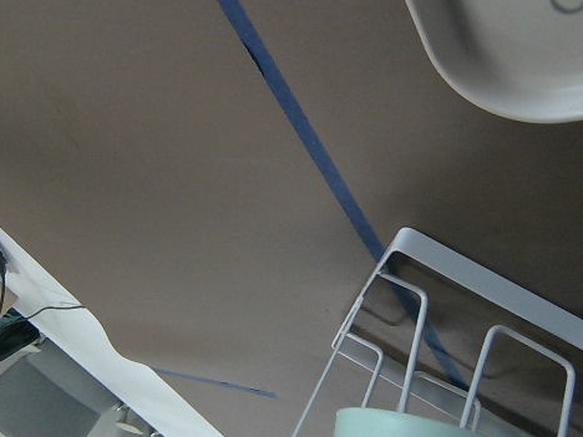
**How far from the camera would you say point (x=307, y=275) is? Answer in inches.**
Roughly 13.5 inches.

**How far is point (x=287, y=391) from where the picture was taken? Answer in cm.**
Roughly 49.9 centimetres.

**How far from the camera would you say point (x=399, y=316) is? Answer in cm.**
Roughly 32.7 centimetres.

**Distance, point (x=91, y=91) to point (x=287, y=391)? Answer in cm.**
Roughly 30.2 centimetres.

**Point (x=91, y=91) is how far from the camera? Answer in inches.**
Roughly 12.4 inches.

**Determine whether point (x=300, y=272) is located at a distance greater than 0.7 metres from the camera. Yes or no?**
No.

